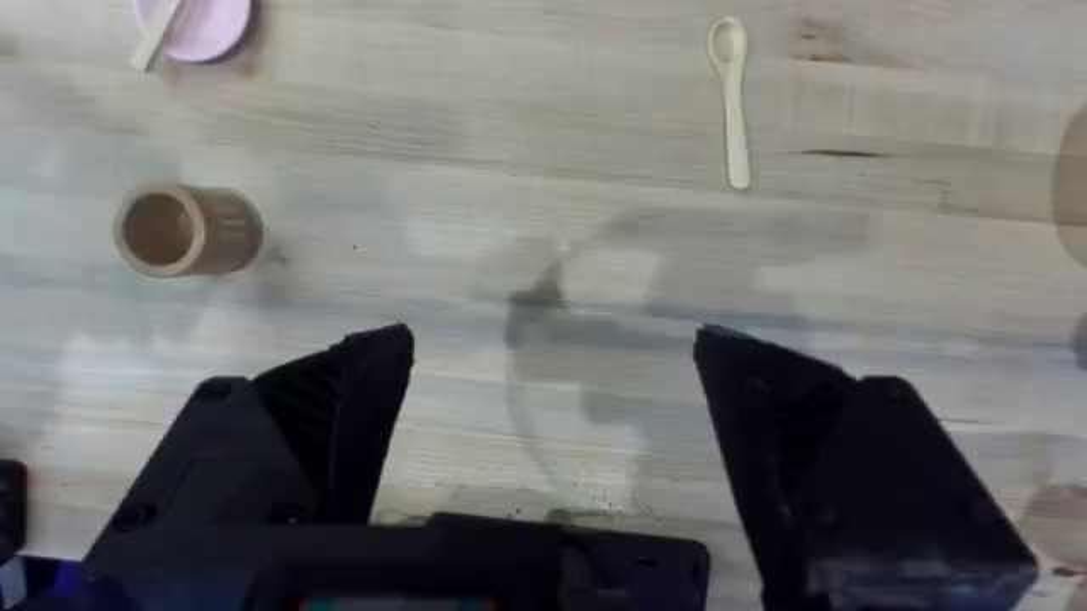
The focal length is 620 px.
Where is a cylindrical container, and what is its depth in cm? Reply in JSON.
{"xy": [194, 214], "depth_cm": 37.3}
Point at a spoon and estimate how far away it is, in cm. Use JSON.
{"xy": [726, 33], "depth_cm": 40.7}
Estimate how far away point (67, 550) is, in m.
0.457
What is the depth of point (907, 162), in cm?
41.2
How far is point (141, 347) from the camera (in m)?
0.441
